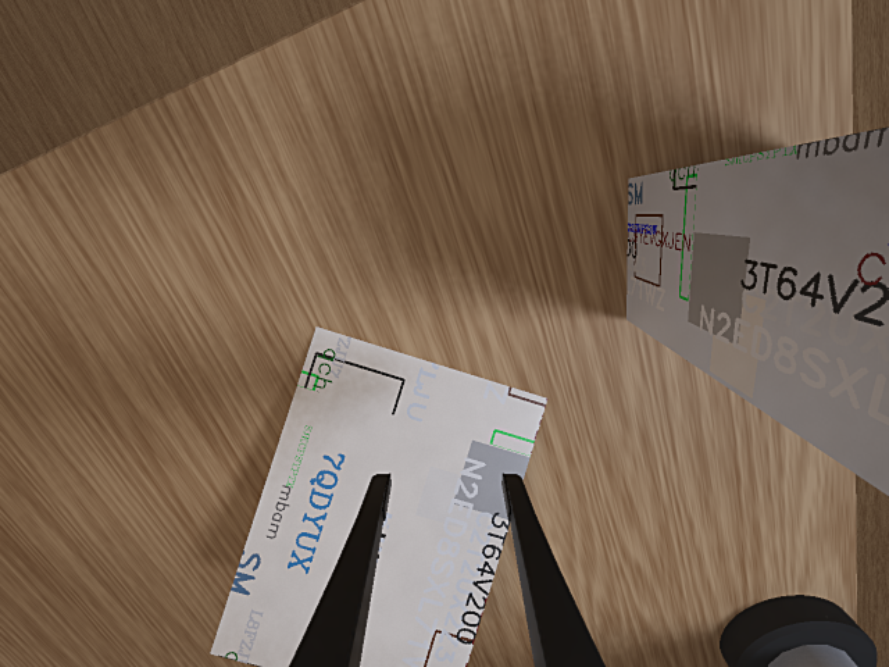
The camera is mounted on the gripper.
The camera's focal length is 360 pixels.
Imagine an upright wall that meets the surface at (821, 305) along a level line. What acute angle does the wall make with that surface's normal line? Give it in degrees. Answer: 90
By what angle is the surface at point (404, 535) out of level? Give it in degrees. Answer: 20
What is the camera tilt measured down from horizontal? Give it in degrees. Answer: 71
